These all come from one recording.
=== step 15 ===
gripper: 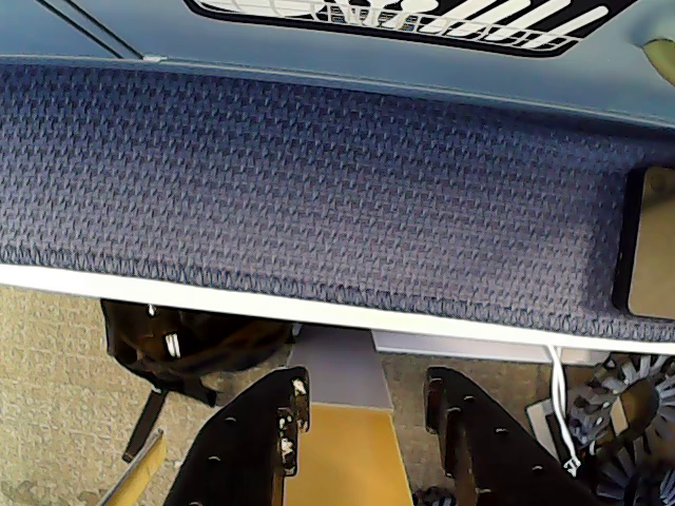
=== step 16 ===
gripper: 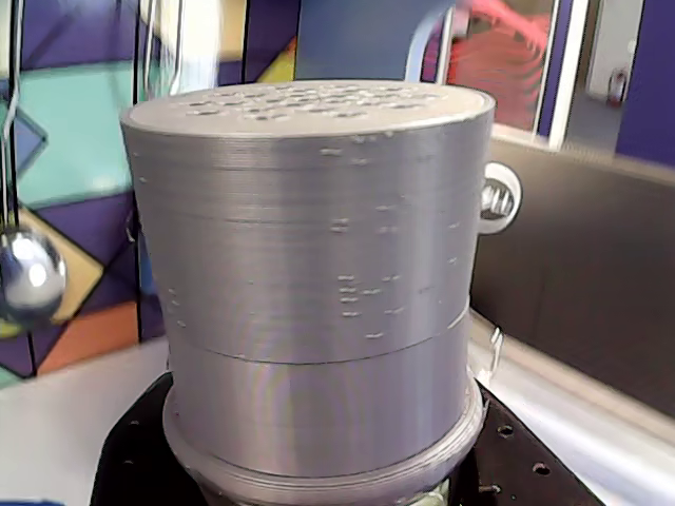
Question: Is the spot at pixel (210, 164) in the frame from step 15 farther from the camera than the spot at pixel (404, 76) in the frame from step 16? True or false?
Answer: false

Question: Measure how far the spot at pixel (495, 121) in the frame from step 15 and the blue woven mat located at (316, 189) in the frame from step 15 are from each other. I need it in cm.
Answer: 7.0 centimetres

